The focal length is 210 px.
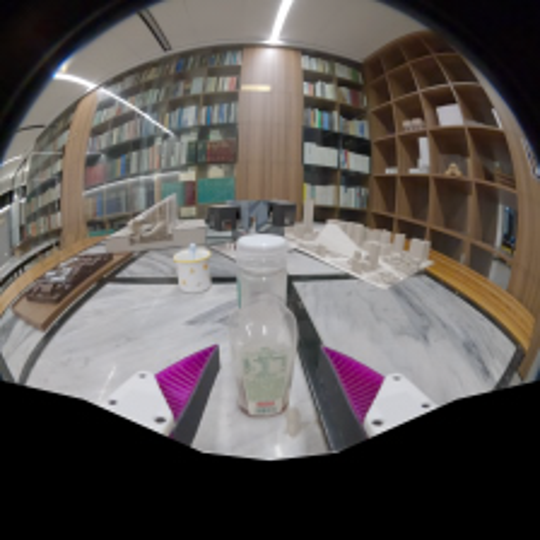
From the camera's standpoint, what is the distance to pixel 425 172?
4.708 ft

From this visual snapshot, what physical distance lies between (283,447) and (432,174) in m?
2.104

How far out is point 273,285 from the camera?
159 millimetres

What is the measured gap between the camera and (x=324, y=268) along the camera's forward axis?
2.279 ft

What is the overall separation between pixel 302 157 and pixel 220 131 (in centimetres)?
104.6

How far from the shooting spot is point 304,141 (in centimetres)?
239.5

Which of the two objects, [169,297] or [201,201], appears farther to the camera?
[201,201]

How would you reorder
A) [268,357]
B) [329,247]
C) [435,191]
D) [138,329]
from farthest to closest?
[435,191]
[329,247]
[138,329]
[268,357]

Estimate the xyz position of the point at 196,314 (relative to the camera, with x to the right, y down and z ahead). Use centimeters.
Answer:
(-15.6, 9.6, 42.1)

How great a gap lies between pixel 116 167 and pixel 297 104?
239.1cm

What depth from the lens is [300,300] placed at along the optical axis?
49.3cm

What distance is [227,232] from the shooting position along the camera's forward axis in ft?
4.068

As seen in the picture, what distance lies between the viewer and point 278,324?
0.559 feet

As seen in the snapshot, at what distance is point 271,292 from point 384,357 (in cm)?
26.8

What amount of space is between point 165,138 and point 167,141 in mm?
55

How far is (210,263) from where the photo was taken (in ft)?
2.372

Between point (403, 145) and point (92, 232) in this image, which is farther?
point (92, 232)

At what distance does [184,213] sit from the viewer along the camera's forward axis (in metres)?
2.274

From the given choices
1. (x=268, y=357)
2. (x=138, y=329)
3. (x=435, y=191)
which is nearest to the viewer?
(x=268, y=357)

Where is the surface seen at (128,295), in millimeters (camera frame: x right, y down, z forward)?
(-384, 71, 476)

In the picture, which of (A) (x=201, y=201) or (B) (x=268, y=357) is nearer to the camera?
(B) (x=268, y=357)

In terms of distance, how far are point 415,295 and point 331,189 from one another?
6.988ft

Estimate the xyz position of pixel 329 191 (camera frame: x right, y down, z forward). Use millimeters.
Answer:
(703, -929, 2337)
